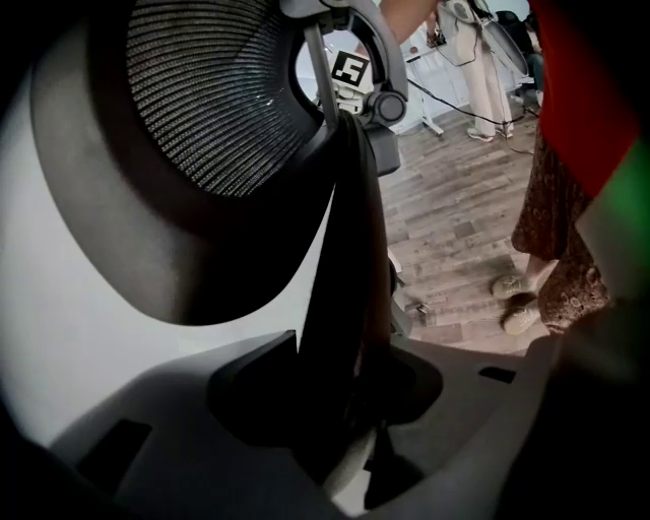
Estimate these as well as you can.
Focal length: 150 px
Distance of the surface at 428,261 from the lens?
roughly 867 mm
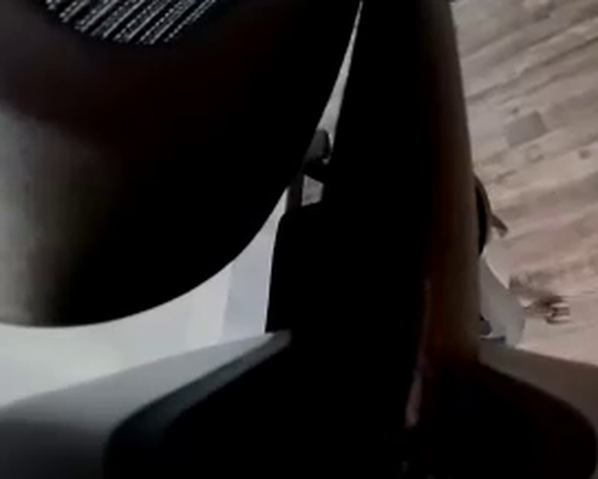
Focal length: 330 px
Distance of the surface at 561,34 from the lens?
roughly 829 mm
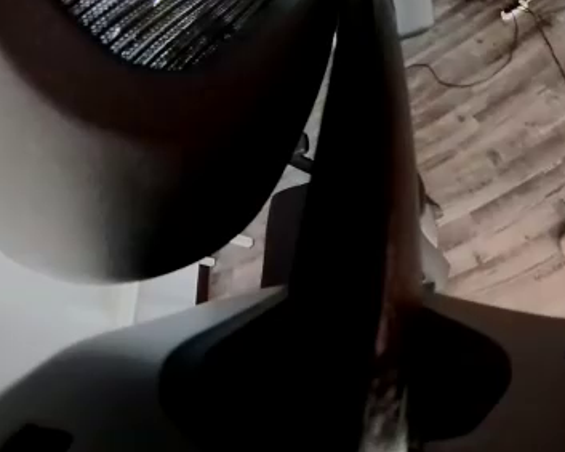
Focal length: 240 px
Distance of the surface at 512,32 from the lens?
roughly 625 mm
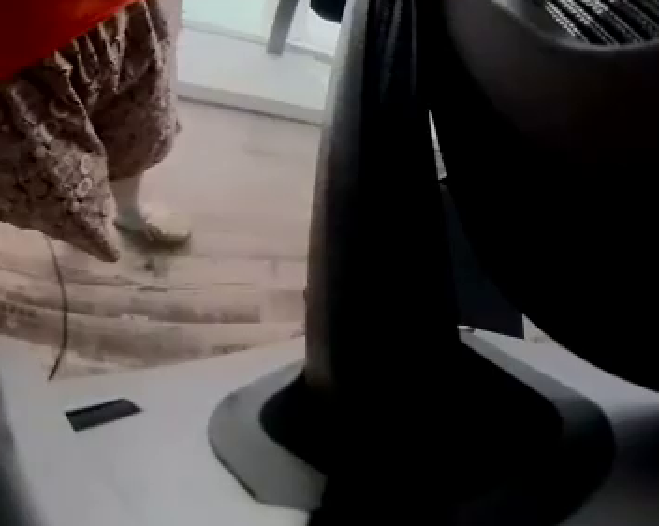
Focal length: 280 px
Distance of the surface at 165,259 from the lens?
roughly 911 mm
